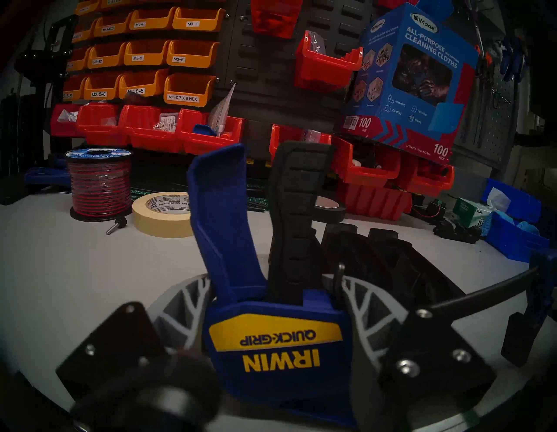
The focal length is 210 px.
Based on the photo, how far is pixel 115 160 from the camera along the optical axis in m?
0.251

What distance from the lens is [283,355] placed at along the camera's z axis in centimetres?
8.9

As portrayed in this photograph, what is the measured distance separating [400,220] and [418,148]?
0.664 ft

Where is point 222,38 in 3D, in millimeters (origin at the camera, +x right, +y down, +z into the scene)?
(-126, -405, 422)

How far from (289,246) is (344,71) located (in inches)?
14.75

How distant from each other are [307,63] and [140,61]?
1.106ft

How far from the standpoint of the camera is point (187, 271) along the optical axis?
0.206 meters

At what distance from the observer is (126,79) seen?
38.4cm

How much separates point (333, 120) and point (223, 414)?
0.572 m

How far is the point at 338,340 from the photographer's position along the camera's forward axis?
0.086m

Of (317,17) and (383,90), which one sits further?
(317,17)

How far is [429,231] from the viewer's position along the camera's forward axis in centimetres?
45.7

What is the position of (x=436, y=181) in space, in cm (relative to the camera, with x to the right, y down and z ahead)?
(32.0, -7.3, 39.5)

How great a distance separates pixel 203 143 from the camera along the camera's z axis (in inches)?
13.26

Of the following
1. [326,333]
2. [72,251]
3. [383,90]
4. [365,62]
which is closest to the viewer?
[326,333]

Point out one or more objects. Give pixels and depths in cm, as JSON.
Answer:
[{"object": "clamp", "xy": [275, 347], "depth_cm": 8.9}]

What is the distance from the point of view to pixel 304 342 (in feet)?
0.287

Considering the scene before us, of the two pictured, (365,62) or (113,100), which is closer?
(365,62)
